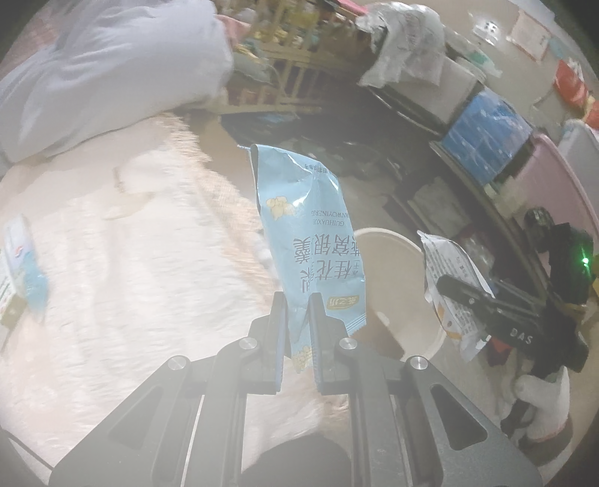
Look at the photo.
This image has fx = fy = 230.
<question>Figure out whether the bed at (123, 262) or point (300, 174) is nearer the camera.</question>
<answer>Point (300, 174)</answer>
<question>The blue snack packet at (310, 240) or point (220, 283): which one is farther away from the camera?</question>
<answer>Point (220, 283)</answer>
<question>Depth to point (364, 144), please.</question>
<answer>50.0 inches</answer>
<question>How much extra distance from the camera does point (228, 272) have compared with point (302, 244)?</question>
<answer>3.6 inches</answer>
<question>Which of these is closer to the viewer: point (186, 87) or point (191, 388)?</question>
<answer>Point (191, 388)</answer>
